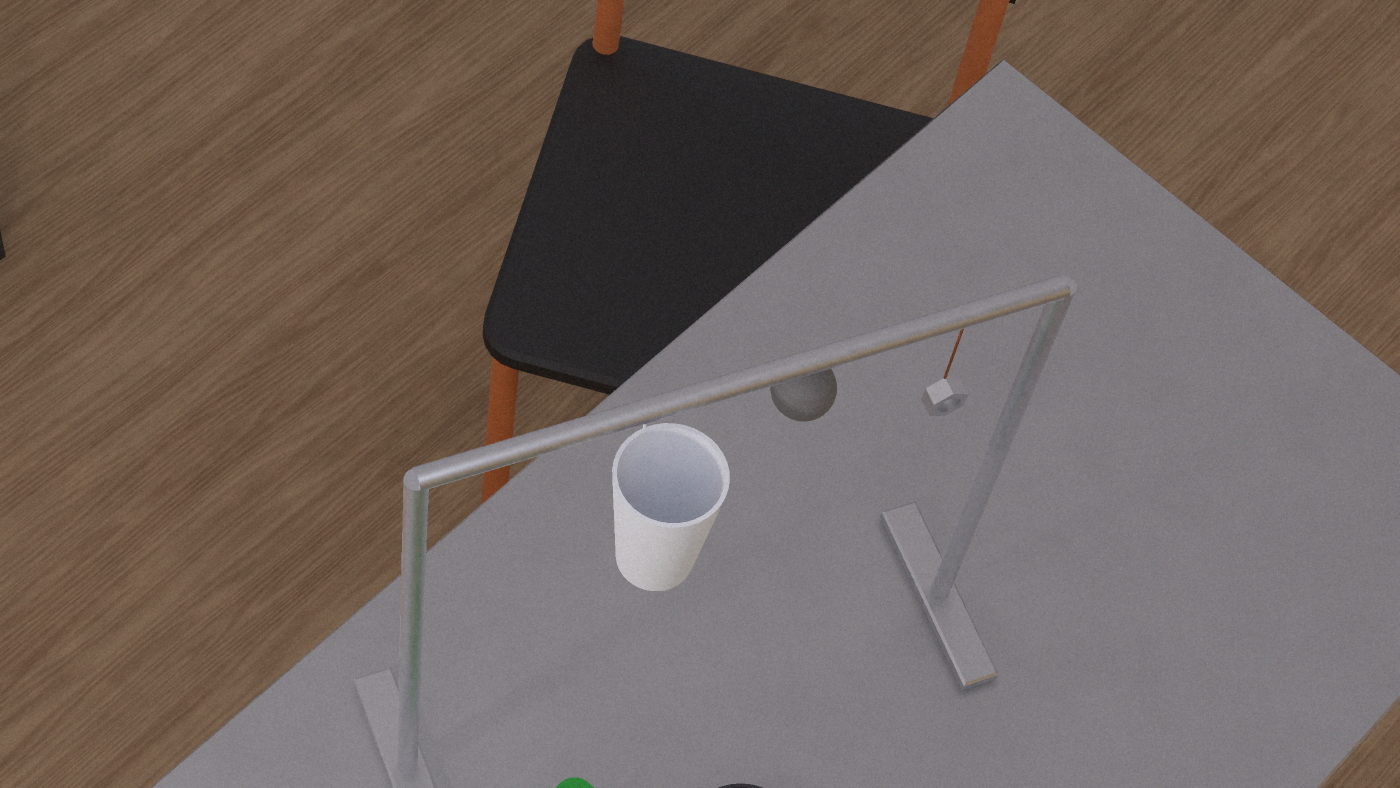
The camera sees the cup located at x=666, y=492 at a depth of 1.80 m.
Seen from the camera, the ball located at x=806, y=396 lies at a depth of 1.75 m.
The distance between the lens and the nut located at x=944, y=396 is 1.84 m.
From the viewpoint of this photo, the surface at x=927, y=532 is 2.21 m away.
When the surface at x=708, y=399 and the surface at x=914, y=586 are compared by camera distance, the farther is the surface at x=914, y=586.
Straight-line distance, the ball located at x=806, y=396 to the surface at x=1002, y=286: 0.63 m.
